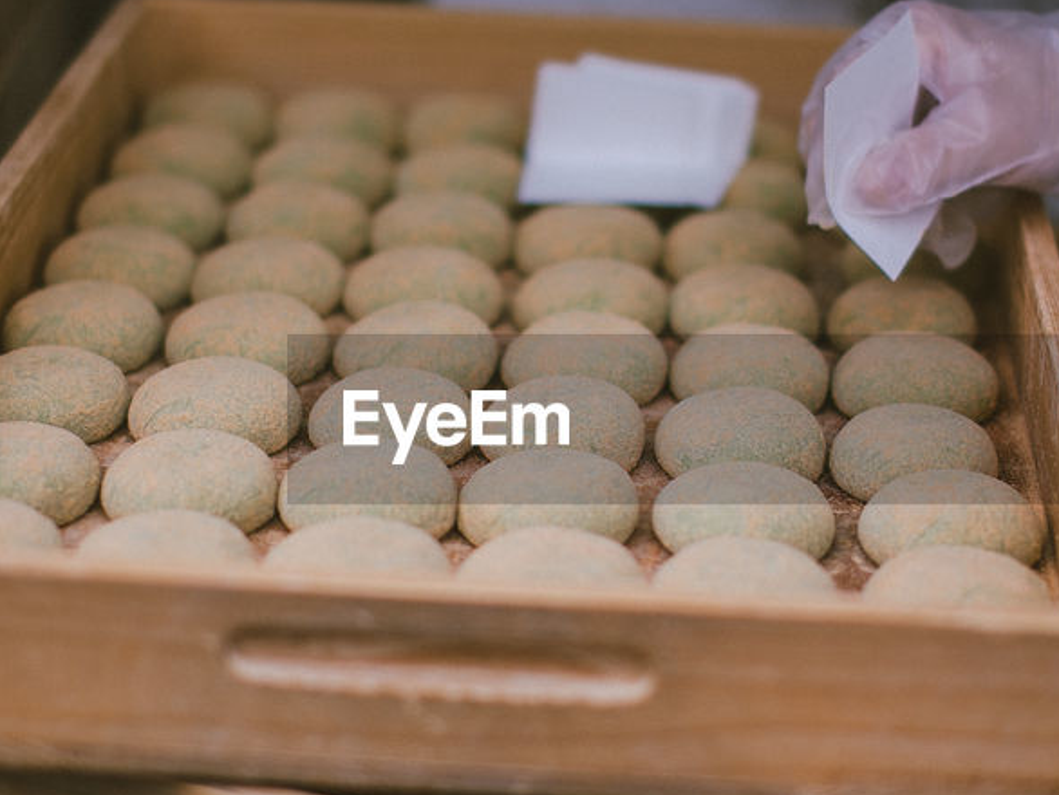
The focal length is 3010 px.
Work out which of the wooden tray near [438, 644] and the white paper slip near [866, 127] is closer to the camera.
A) the white paper slip
B) the wooden tray
B
Length of the tray handle cutout near [443, 669]?
A) 2.5 centimetres
B) 7.4 centimetres
C) 4.3 centimetres
D) 12.6 centimetres
D
Could you work out the distance between the clear plastic glove near [1012, 114] and the white paper slip near [866, 127]?
A) 2.4 centimetres
B) 3.7 centimetres
C) 5.7 centimetres
C
Need to know the nearer one: the tray handle cutout near [443, 669] or the clear plastic glove.
A) the clear plastic glove
B) the tray handle cutout
B
